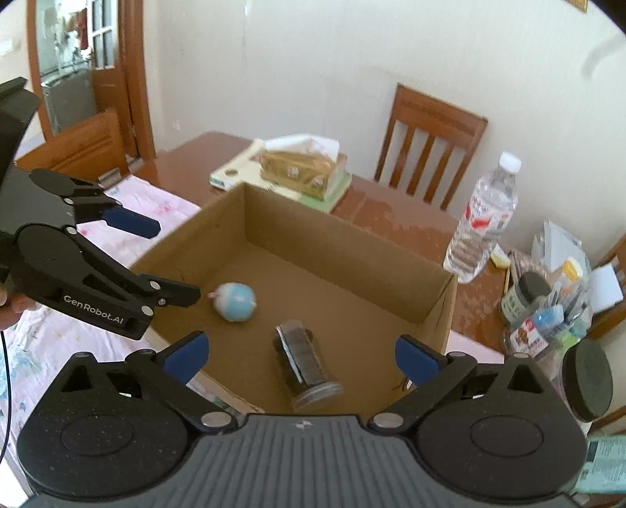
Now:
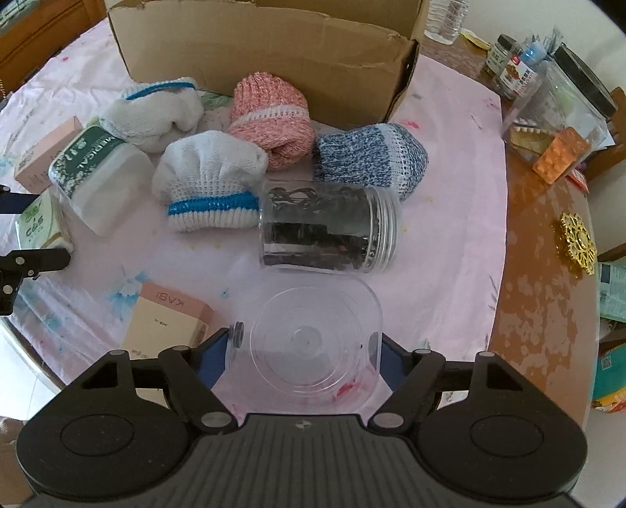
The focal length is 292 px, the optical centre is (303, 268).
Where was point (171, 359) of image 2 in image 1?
on the gripper
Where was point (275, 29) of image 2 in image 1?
hidden
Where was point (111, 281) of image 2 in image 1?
out of view
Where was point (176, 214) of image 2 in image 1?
out of view
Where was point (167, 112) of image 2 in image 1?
hidden
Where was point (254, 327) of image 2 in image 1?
out of view
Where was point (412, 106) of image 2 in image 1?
hidden
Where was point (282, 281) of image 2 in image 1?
out of view
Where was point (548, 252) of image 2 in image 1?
out of view
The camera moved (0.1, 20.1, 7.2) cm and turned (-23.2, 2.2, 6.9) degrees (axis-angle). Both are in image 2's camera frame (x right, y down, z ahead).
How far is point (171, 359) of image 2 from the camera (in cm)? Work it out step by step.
Match in image 1: it moves with the camera, so can't triangulate
Depth by eye ≈ 8.4 cm
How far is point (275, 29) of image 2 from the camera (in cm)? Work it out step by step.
Match in image 1: hidden, so can't triangulate
Depth by eye ≈ 15.0 cm
